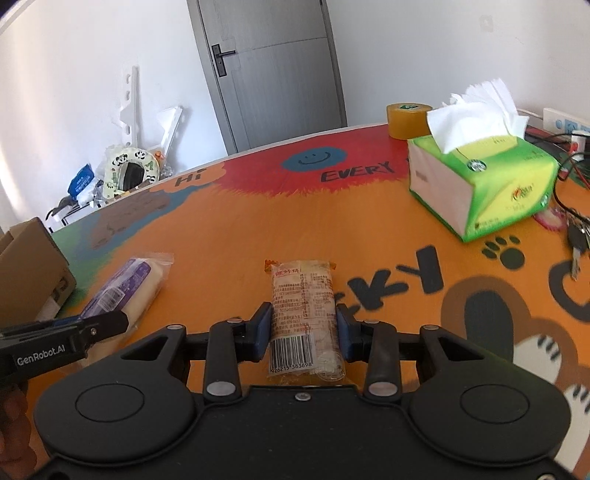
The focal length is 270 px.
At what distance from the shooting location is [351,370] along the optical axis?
12.8 cm

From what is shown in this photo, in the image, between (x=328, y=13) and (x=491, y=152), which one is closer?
(x=491, y=152)

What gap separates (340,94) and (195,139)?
3.378 ft

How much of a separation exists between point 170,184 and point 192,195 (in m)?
0.10

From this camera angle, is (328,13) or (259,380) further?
(328,13)

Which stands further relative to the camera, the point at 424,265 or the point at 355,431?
the point at 424,265

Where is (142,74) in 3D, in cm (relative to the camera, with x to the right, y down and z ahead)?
(-103.6, -109.0, 131.2)

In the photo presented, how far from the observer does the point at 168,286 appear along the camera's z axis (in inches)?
8.88

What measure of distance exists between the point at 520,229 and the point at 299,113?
70.40 inches

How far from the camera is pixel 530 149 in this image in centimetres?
17.5

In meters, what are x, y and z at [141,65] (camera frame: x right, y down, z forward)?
(-1.040, -1.146, 1.274)

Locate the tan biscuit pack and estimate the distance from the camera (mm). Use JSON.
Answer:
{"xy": [304, 314], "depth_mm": 131}

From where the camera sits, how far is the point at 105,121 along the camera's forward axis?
1402 mm

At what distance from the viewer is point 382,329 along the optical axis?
0.301 ft

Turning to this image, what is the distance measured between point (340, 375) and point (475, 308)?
0.11 meters

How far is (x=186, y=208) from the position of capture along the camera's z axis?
1.134 feet

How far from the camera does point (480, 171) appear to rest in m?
0.16

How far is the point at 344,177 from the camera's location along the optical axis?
0.33 m
